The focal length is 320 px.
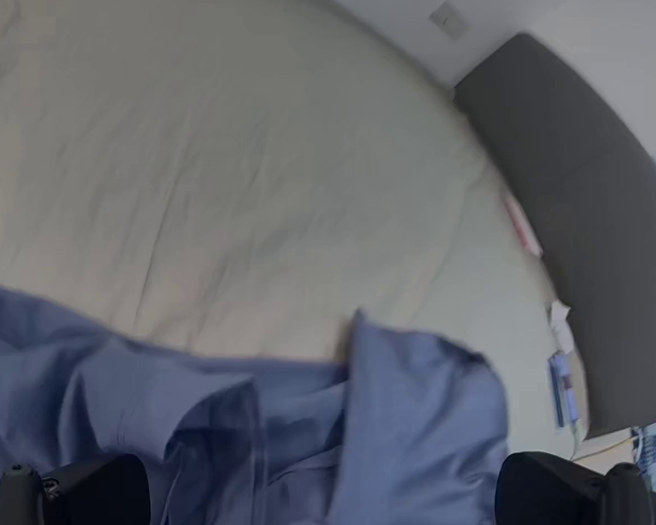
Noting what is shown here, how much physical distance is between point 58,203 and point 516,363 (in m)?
0.578

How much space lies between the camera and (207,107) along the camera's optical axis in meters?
0.250

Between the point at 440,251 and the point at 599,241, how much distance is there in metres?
0.703

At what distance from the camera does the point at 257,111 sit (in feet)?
0.956

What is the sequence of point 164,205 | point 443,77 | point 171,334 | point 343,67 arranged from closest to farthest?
point 171,334 → point 164,205 → point 343,67 → point 443,77

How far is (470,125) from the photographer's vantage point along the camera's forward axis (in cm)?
115.7

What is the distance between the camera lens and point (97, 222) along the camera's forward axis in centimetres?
14.9

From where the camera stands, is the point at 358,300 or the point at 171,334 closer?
the point at 171,334

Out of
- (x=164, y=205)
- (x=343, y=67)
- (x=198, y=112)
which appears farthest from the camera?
(x=343, y=67)

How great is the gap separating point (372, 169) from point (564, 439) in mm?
644

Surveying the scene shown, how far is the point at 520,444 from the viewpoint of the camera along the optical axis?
1.133 feet

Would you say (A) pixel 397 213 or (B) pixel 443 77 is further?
(B) pixel 443 77

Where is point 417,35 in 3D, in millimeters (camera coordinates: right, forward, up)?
(372, 1098, 966)

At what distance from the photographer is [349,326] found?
0.234 m

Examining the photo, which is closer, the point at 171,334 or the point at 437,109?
the point at 171,334

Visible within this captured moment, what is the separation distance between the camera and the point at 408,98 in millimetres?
718

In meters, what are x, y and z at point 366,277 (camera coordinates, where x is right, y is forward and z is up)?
(0.034, 0.276, -0.013)

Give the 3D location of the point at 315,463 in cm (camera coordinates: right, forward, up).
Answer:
(-0.7, 14.9, -11.0)

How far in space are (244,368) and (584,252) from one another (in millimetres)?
985

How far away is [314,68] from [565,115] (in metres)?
0.944

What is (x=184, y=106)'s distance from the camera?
23.2 cm

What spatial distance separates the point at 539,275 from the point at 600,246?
217mm

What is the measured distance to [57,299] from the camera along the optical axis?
11.9 cm
